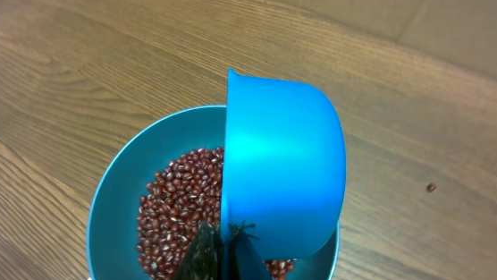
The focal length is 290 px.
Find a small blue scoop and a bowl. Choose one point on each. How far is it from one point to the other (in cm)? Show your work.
Small blue scoop: at (286, 165), depth ≈ 9.6 cm
Bowl: at (190, 130), depth ≈ 24.1 cm
Gap across the image ≈ 5.3 cm
Depth gap = 24.1 - 9.6 = 14.5 cm
Straight-line distance = √(gap across the image² + depth gap²) = √(5.3² + 14.5²) = 15.4 cm
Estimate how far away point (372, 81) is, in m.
0.355
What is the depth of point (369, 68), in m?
0.365
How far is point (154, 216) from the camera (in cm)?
24.0
